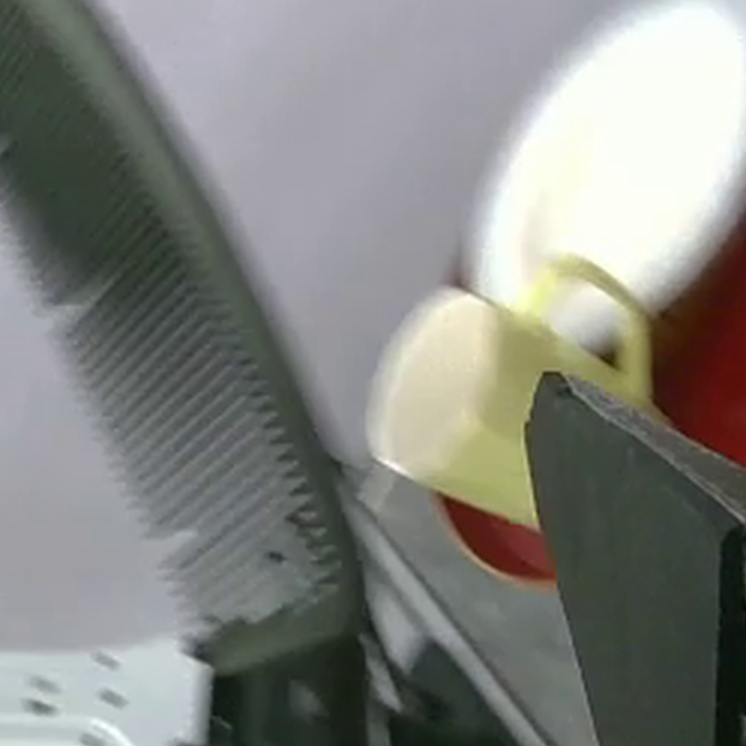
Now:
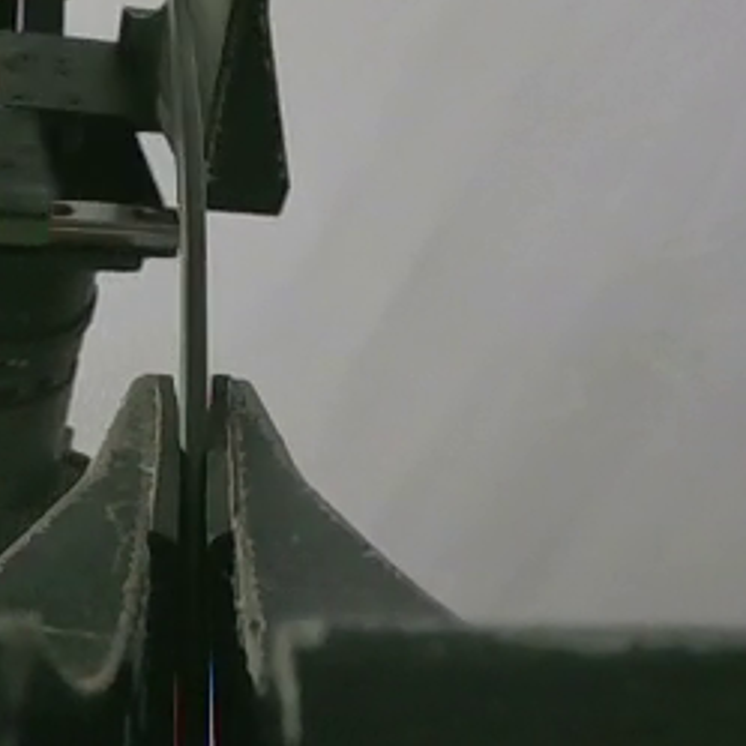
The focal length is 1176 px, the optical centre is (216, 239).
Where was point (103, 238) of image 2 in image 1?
moved
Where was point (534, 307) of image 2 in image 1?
[122, 37]
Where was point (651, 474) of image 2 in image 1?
[248, 190]
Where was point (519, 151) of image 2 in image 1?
out of view
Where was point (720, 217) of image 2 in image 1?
out of view
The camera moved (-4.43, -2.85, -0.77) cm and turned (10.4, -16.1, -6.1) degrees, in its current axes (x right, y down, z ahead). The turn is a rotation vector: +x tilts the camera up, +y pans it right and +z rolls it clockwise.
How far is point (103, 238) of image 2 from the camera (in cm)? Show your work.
Match in image 1: it moved, so can't triangulate
Depth by eye ~ 27.9 cm
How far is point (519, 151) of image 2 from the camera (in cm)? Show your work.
Match in image 1: out of view, so can't triangulate
Depth by eye ~ 71.2 cm
